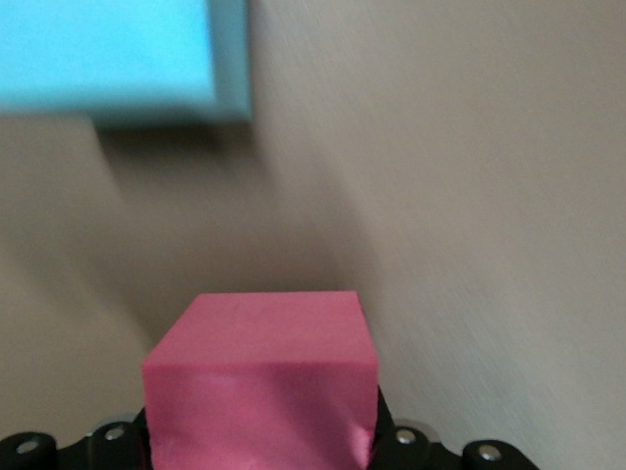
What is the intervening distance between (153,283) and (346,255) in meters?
0.078

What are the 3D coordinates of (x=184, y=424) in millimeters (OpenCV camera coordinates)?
(-33, 49, 112)

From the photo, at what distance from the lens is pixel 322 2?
0.521 ft

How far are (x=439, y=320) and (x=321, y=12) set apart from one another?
0.407ft

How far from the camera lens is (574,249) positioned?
0.171 meters

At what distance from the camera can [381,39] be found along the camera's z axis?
0.527 ft

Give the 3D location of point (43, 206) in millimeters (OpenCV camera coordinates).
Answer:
(-107, -11, 173)

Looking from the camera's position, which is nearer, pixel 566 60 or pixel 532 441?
pixel 566 60

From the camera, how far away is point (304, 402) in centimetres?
11.0

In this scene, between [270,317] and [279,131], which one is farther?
[279,131]

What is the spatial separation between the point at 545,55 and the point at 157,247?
16.0 centimetres

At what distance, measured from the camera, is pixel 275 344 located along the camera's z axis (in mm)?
119

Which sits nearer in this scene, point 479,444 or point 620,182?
point 479,444

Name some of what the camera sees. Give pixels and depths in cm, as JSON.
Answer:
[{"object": "pink block", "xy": [261, 399], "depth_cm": 11.0}, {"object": "light blue block", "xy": [97, 32], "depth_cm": 10.6}]

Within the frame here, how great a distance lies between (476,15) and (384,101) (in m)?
0.043

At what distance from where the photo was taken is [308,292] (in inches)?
6.52

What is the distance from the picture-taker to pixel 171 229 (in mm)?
173

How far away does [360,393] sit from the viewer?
0.361 feet
